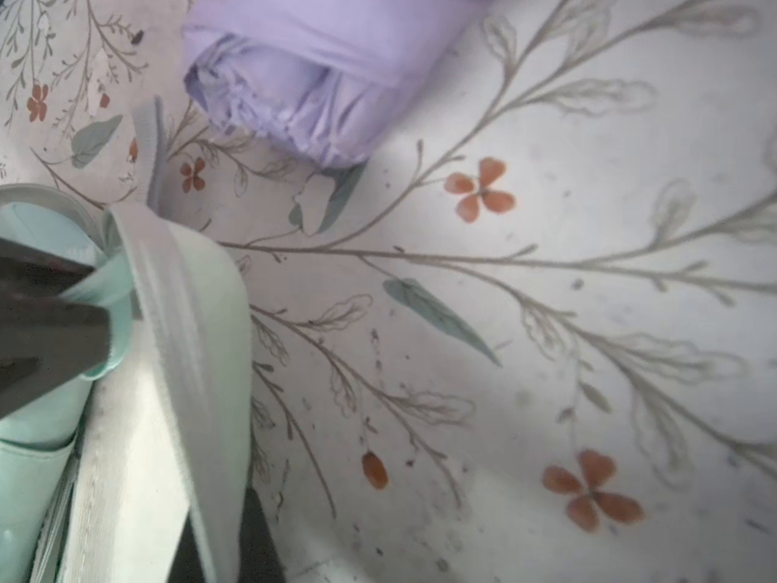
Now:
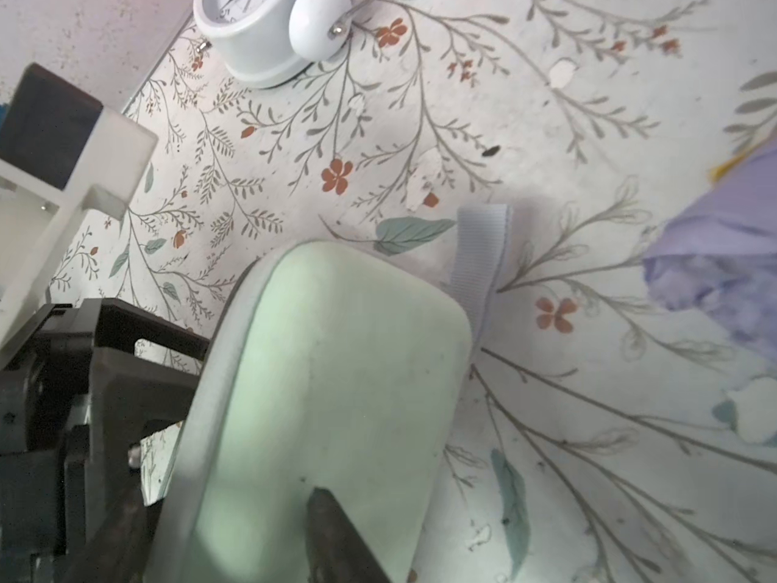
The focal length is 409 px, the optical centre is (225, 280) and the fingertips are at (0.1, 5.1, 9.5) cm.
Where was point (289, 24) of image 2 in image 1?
out of view
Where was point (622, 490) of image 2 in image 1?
[248, 312]
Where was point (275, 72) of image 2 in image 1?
out of view
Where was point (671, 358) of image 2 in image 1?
[262, 183]
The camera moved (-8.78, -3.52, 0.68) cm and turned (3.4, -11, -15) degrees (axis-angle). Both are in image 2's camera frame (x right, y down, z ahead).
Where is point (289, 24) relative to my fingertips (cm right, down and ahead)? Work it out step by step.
Same point in image 1: out of view, so can't triangulate
Estimated depth ≈ 21.7 cm
Right of the camera ≈ 3.4 cm
Down from the camera ≈ -12.7 cm
Offset = (right, down, depth) - fingertips = (3.4, -12.7, 21.7) - (0.1, 5.1, 9.5) = (3.3, -17.8, 12.2) cm
Is that point where the fingertips would close? no
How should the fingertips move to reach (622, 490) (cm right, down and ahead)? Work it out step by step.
Same point in image 1: (248, 312)
Lens distortion: small
Corrected for the turn = (248, 312) rotated by (-3.4, 11, 15) degrees = (315, 353)
Shift in x = 315 - 622 = -307 px
Pixels from centre = 315 - 225 = 90 px
Depth = (focal length × move right - pixels from centre × move ahead) / shift = (409 × (-8.78) - 90 × 0.68) / (-307) = (-3591.02 - 61.2) / (-307) = -3652.22 / (-307) = 11.9 cm
Right of the camera ≈ 11.6 cm
Down from the camera ≈ 5.7 cm
Offset = (right, down, depth) - fingertips = (11.6, 5.7, 11.9) - (0.1, 5.1, 9.5) = (11.5, 0.6, 2.4) cm
Is that point where the fingertips would close? no
